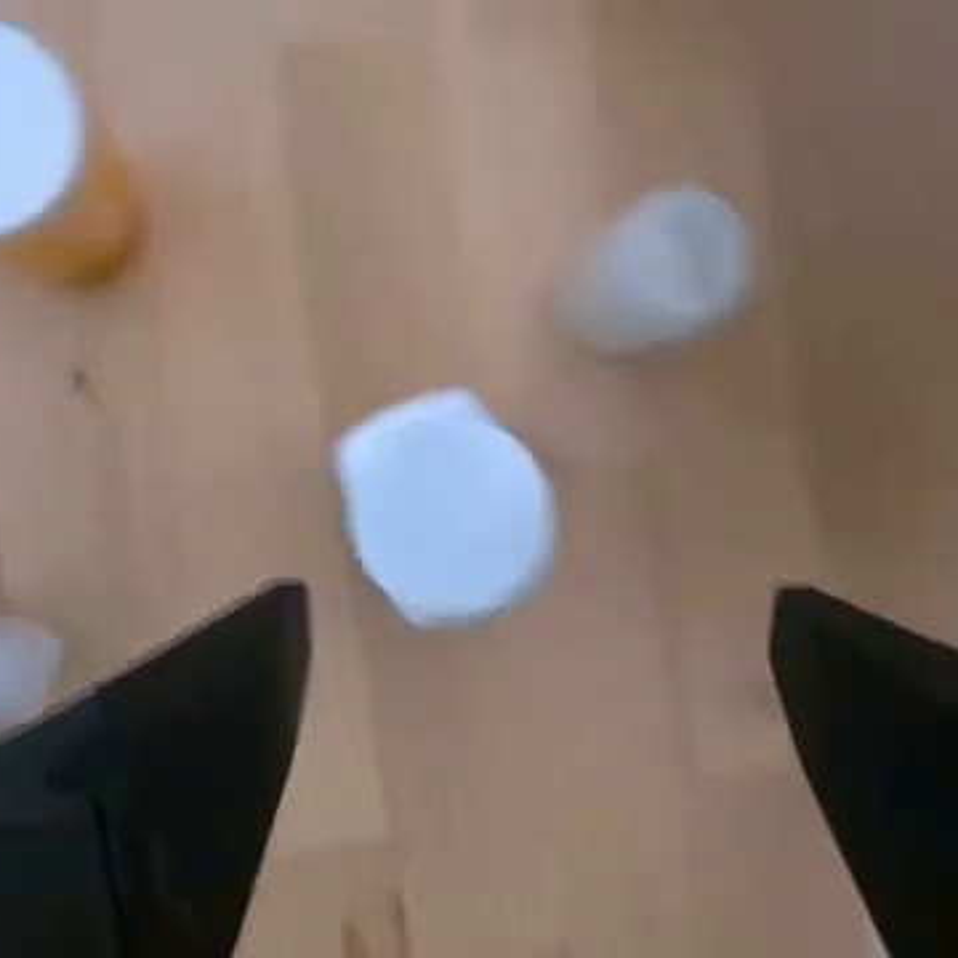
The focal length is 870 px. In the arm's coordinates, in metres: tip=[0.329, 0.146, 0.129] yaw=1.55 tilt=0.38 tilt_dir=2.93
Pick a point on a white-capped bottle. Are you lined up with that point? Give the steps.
White-capped bottle: at (445, 506)
Spot straight below the gripper: (499, 577)
Error right in the image ≈ -0.010 m
Error up in the image ≈ 0.013 m
Image right, in the arm's axes = (cos(yaw), sin(yaw)) = (cos(1.55), sin(1.55)) = (0.021, 1.000)
Image up, in the arm's axes = (-sin(yaw), cos(yaw)) = (-1.000, 0.021)
Move = error right × image right + error up × image up = -0.010 × (0.021, 1.000) + 0.013 × (-1.000, 0.021) = (-0.013, -0.010) m
Goal = tip + move = (0.329, 0.146) + (-0.013, -0.010) = (0.316, 0.136) m
Length of the move = √((-0.013)² + (-0.010)²) = 0.016 m
Lined up (within 0.02 m)? 0.016 < 0.02, so yes
